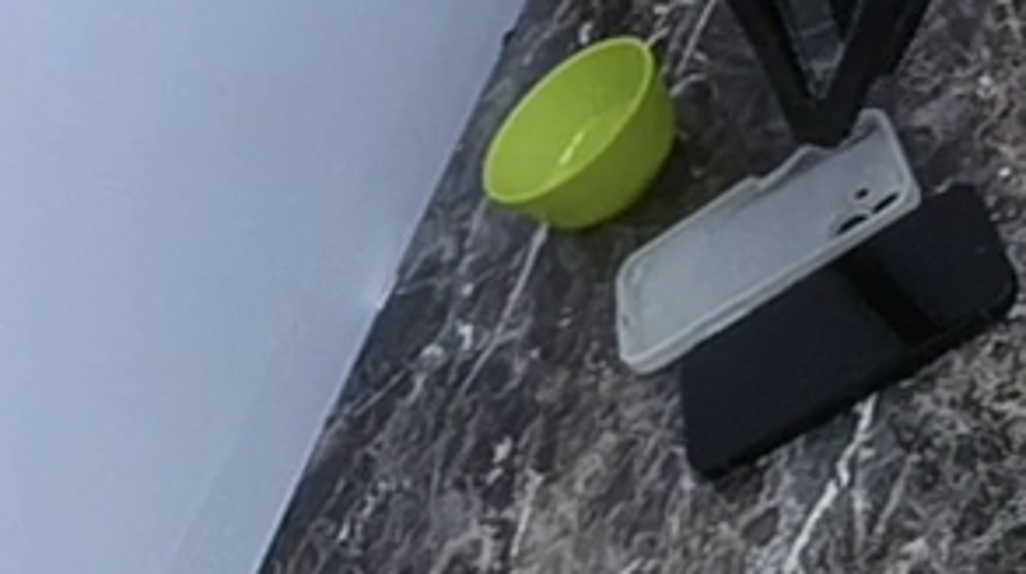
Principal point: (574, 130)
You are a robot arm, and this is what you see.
1. In m, what is the displacement from the camera's optical center to the dark phone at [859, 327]? Use the axes x forward, y right, z down.
[0.448, 0.108, 0.076]
